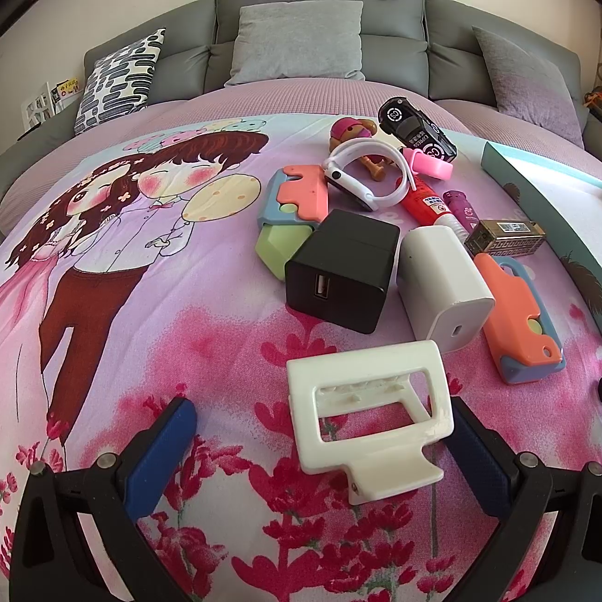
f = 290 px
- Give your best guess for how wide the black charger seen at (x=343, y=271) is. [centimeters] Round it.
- ~4 centimeters.
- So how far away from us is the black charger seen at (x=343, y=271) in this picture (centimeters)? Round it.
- ~11 centimeters.
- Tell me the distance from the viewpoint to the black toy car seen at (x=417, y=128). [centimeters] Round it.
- ~17 centimeters.
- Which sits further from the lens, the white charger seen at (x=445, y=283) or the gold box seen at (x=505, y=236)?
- The gold box.
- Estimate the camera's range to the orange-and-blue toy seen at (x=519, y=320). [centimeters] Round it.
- ~11 centimeters.
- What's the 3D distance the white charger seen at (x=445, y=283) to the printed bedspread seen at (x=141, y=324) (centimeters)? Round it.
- ~14 centimeters.
